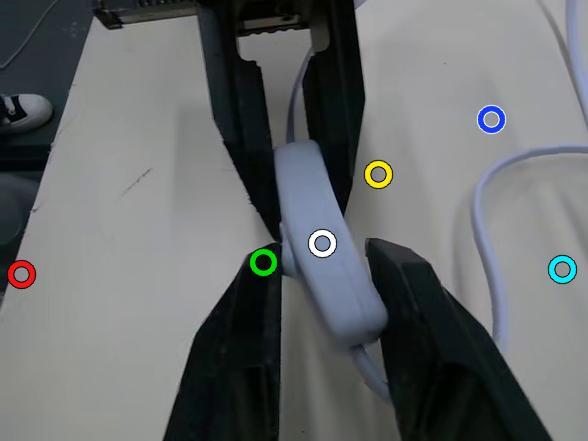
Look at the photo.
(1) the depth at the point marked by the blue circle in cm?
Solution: 19.3
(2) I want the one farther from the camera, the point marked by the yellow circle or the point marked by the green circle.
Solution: point marked by the yellow circle
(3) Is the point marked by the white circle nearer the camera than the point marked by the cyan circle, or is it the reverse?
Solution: point marked by the white circle
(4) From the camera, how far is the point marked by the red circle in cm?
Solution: 15.1
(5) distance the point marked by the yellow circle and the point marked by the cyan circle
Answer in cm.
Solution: 9.2
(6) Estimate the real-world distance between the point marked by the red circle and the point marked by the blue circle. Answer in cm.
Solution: 23.8
